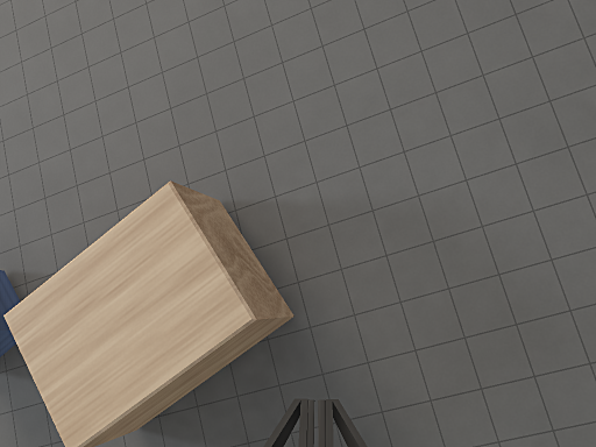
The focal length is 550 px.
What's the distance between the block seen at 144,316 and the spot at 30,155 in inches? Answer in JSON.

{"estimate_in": 4.1}

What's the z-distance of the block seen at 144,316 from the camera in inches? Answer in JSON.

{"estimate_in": 6.1}

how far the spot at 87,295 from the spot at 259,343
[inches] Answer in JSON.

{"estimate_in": 2.2}

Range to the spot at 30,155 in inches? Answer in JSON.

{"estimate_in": 8.6}

